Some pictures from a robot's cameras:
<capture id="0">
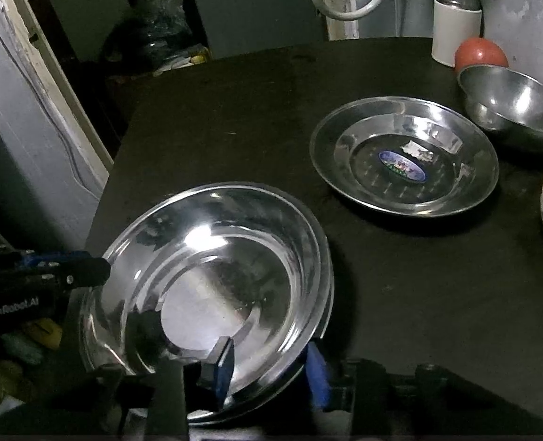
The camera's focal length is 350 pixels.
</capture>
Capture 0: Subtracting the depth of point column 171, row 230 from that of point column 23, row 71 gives 0.433 meters.
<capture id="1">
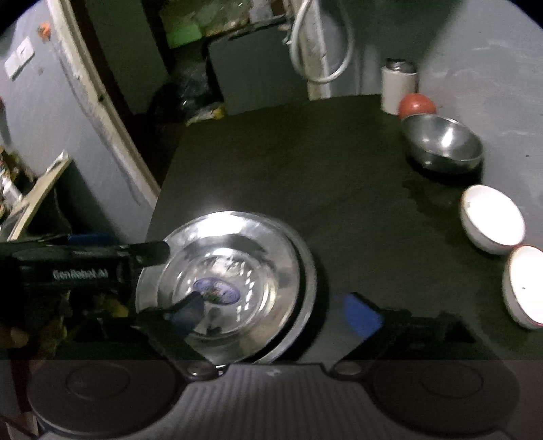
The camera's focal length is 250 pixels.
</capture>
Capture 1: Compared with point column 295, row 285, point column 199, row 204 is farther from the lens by 0.139 meters.
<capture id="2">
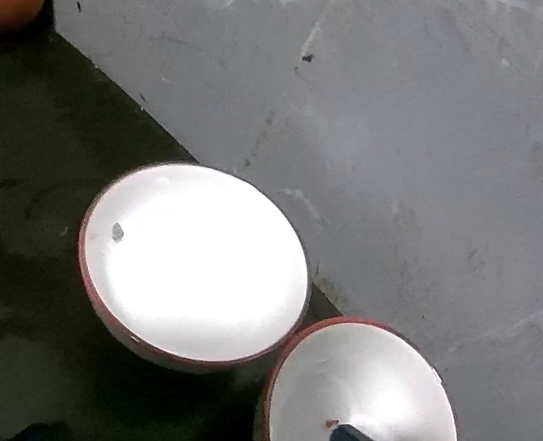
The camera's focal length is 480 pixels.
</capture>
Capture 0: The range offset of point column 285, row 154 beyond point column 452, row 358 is 0.145 meters.
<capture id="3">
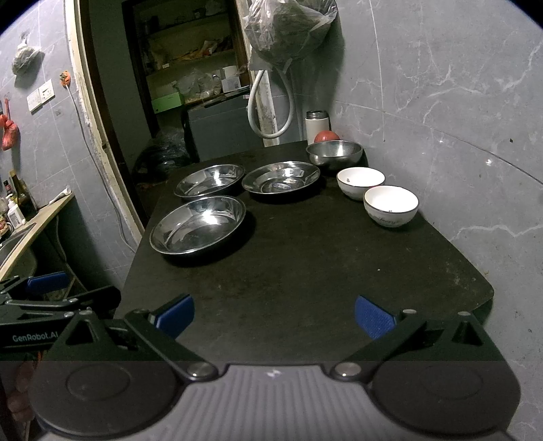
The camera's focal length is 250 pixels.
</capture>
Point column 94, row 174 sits 0.884 meters from the camera.
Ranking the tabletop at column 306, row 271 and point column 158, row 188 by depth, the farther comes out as point column 158, row 188.
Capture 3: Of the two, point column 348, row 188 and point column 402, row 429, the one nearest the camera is point column 402, row 429.
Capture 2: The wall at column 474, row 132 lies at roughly 0.161 meters from the camera.
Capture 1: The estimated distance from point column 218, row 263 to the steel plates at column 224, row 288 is 0.029 meters.
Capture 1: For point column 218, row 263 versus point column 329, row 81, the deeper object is point column 329, row 81.
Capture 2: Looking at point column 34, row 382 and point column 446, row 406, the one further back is point column 446, row 406.
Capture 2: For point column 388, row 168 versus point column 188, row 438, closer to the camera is point column 188, row 438.
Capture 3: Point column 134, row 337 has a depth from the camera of 0.068 meters.
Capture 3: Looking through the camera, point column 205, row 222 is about 0.431 meters away.
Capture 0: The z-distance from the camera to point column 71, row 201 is 1.022 meters.
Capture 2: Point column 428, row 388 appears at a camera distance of 0.183 meters.
